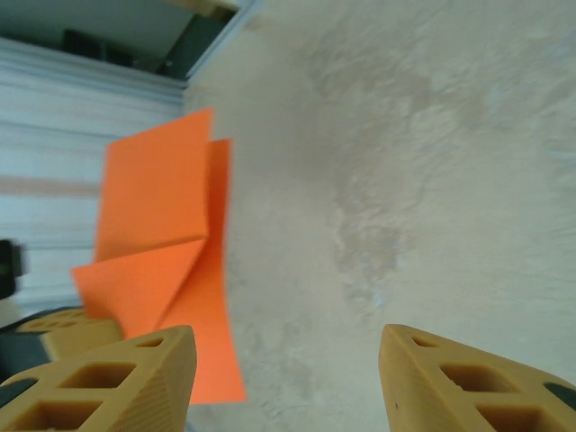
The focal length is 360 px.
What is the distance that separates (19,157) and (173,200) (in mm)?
603

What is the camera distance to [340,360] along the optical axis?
1.177 ft

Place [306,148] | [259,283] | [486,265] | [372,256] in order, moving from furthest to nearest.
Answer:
[259,283], [306,148], [372,256], [486,265]

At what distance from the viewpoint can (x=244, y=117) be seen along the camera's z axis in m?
0.55

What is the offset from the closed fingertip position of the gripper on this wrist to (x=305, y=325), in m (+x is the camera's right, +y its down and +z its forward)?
(0.022, 0.095, 0.314)

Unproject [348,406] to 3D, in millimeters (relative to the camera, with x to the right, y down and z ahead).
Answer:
(62, 190, 348)

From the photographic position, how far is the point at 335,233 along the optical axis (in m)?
0.37

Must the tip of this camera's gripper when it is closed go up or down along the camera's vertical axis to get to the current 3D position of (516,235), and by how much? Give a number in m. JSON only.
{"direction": "up", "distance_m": 0.020}

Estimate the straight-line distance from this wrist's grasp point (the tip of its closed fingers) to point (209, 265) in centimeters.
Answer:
13.3

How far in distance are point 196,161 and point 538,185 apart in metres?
0.21

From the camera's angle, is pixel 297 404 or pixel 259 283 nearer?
pixel 297 404

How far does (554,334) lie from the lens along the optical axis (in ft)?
0.69

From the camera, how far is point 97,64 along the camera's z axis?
0.72 m

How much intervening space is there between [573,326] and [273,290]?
1.062 ft

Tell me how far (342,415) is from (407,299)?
15.1 cm

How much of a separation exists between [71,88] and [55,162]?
152 millimetres

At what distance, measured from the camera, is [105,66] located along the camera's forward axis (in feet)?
2.39

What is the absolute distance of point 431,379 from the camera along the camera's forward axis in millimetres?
64

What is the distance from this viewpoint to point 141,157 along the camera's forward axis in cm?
25.2

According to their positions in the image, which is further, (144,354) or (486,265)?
(486,265)

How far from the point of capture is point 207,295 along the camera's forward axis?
0.21 metres

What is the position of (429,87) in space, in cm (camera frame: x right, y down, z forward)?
(11.5, -10.1, 28.3)

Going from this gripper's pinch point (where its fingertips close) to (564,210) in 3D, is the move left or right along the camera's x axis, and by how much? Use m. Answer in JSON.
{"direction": "right", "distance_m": 0.164}

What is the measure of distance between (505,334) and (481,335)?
17mm

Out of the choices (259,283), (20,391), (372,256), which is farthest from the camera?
(259,283)

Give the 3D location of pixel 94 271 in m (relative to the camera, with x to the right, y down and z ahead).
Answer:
(-0.122, 0.037, 0.225)

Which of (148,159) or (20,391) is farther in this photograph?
(148,159)
